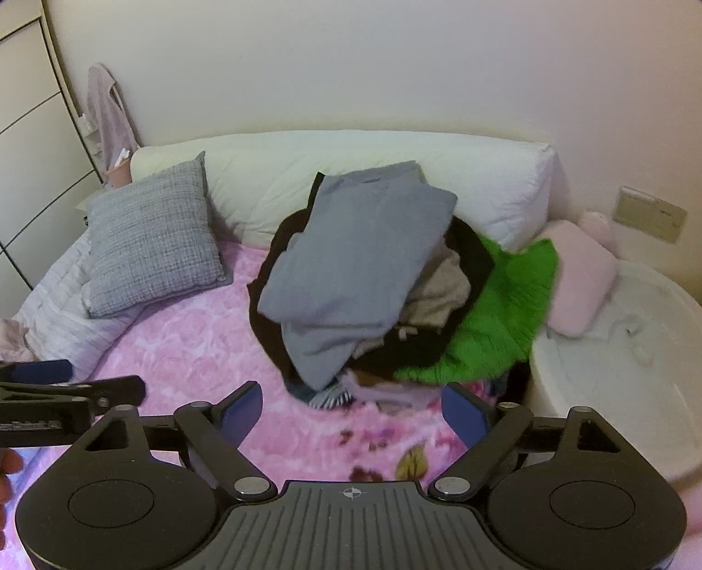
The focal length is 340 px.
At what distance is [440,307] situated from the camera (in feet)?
1.38

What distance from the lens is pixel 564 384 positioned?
0.45 metres

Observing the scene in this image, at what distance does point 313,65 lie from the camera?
0.68m

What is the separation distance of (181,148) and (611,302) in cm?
126.9

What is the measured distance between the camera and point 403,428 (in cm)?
47.7

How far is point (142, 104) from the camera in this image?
108.7 cm

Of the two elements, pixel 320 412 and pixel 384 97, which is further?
pixel 384 97

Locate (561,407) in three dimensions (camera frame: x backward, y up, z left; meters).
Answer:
(-0.423, -0.181, -0.325)

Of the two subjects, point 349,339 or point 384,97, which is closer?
point 349,339

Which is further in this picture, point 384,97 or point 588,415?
point 384,97

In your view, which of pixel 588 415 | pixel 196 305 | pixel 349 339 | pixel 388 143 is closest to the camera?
pixel 588 415

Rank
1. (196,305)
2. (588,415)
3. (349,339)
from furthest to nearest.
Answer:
(196,305), (349,339), (588,415)

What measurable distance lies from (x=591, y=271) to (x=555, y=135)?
0.27 metres

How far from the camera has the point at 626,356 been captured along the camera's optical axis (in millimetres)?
450

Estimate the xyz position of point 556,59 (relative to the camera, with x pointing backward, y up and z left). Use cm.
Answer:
(-41.6, 40.2, -35.9)

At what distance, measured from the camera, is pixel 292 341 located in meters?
0.54

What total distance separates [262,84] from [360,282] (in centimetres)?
68.7

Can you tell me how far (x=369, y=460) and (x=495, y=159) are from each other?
545mm

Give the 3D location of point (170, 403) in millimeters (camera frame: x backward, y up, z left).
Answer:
(-618, -246, 383)

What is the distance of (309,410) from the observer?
0.54 metres

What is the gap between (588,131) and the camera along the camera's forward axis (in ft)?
1.55

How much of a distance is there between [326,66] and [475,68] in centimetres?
34.3
